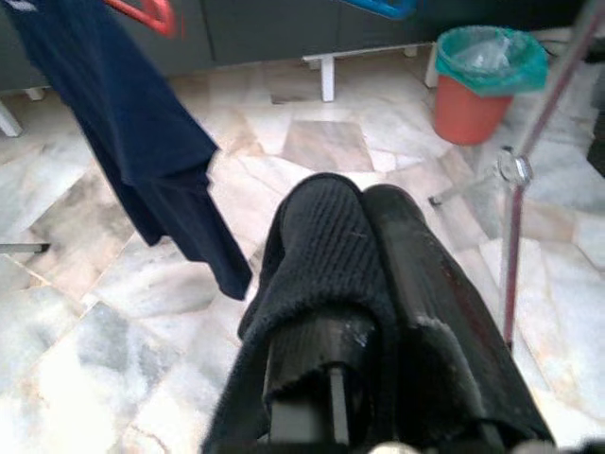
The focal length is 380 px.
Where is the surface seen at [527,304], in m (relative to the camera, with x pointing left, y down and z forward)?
(-0.489, 0.178, 0.832)

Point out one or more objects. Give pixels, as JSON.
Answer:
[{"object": "black cloth", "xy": [321, 256]}]

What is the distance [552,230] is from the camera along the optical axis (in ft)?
3.12

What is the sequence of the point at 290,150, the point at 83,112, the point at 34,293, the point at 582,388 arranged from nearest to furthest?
the point at 83,112 < the point at 582,388 < the point at 34,293 < the point at 290,150

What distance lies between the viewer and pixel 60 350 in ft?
2.67

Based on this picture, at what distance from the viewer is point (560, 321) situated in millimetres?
804

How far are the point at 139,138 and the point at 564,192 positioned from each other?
42.95 inches

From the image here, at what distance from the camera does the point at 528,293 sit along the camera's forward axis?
849mm

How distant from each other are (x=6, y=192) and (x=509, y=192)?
130.8 centimetres

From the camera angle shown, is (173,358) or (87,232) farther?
(87,232)

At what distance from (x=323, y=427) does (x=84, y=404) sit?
2.801 ft

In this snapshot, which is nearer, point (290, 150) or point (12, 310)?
point (12, 310)

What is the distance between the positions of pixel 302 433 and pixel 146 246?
98.0 cm

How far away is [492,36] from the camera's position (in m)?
1.10

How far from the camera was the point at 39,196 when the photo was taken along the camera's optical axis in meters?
1.10

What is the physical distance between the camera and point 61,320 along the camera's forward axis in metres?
0.86

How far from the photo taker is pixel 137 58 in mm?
314

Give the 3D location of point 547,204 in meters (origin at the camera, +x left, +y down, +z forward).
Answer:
(-0.643, -0.047, 1.005)
